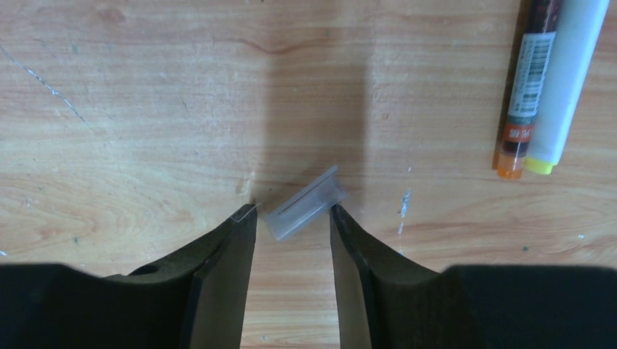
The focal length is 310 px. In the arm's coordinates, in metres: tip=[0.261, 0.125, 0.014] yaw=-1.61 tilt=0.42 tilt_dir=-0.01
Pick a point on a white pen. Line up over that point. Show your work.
White pen: at (571, 65)
Spot straight below the gripper: (293, 210)
Gap right in the image ~ 0.099 m
Gap up in the image ~ 0.069 m
Image right, in the arm's axes = (cos(yaw), sin(yaw)) = (cos(-1.61), sin(-1.61)) = (-0.039, -0.999)
Image up, in the arm's axes = (-sin(yaw), cos(yaw)) = (0.999, -0.039)
Move = gap right * image right + gap up * image up = 0.099 * (-0.039, -0.999) + 0.069 * (0.999, -0.039) = (0.065, -0.102) m
Target = tip + move = (0.261, 0.125) + (0.065, -0.102) = (0.326, 0.023) m
Length of the move = sqrt(0.065**2 + (-0.102)**2) = 0.121 m
Lined up before the move (within 0.02 m)? 0.121 >= 0.02, so no
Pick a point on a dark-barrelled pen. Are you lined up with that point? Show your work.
Dark-barrelled pen: at (526, 87)
Spot straight below the gripper: (293, 210)
Gap right in the image ~ 0.089 m
Gap up in the image ~ 0.061 m
Image right, in the arm's axes = (cos(yaw), sin(yaw)) = (cos(-1.61), sin(-1.61)) = (-0.039, -0.999)
Image up, in the arm's axes = (-sin(yaw), cos(yaw)) = (0.999, -0.039)
Move = gap right * image right + gap up * image up = 0.089 * (-0.039, -0.999) + 0.061 * (0.999, -0.039) = (0.057, -0.091) m
Target = tip + move = (0.261, 0.125) + (0.057, -0.091) = (0.318, 0.034) m
Length of the move = sqrt(0.057**2 + (-0.091)**2) = 0.107 m
Lined up (within 0.02 m)? 0.107 >= 0.02, so no
